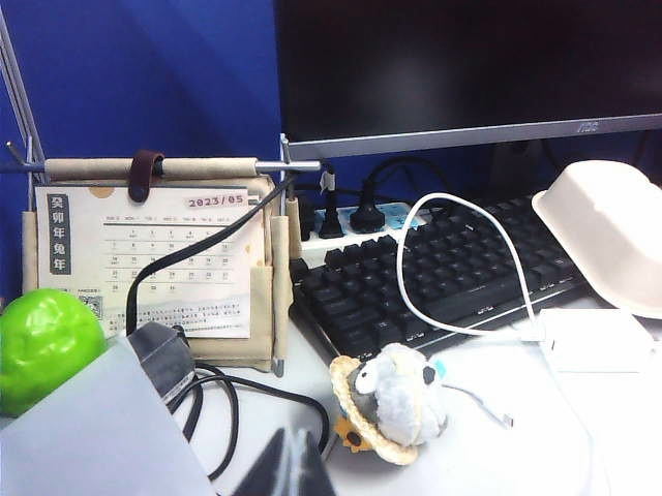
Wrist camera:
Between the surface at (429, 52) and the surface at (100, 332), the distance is 340 mm.
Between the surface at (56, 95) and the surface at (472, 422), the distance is 482 mm.
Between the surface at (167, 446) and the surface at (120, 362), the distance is 77 mm.
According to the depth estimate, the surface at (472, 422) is 315 mm from the camera.
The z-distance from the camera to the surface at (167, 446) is 237 mm.
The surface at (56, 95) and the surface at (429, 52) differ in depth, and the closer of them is the surface at (429, 52).
